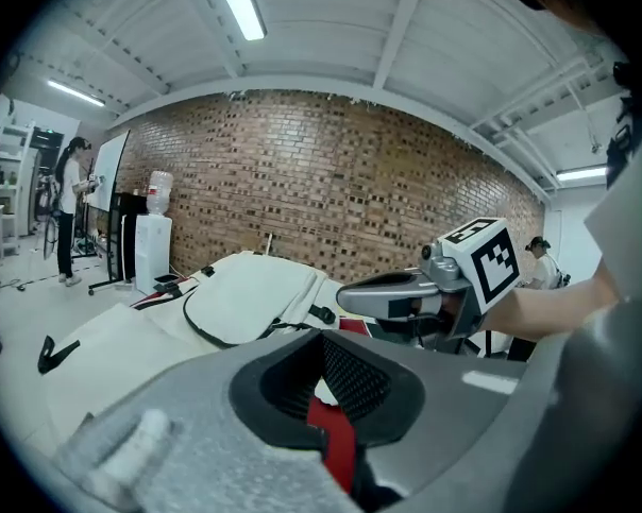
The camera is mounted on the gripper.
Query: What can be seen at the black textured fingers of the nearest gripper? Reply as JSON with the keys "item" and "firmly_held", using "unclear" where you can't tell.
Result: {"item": "red strap-like strip", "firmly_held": "unclear"}
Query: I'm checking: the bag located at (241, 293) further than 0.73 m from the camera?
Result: Nope.
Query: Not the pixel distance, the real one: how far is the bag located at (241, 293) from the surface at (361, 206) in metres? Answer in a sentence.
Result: As the crow flies, the bag located at (241, 293) to the surface at (361, 206) is 1.28 m.
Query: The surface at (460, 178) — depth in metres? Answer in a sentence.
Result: Measured from the camera, the surface at (460, 178) is 1.28 m away.
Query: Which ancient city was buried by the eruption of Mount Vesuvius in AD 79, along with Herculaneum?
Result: Pompeii
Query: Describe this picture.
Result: A wide-angle view from a grey gripper shows pale fabric items with black straps, a second gripper carrying a black-and-white marker cube, a water dispenser, a brick wall and people working in a bright room.
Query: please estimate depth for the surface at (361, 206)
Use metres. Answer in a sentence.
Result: The estimated depth of the surface at (361, 206) from the camera is 1.36 m.
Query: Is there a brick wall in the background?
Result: Yes, a brick wall runs across the background.
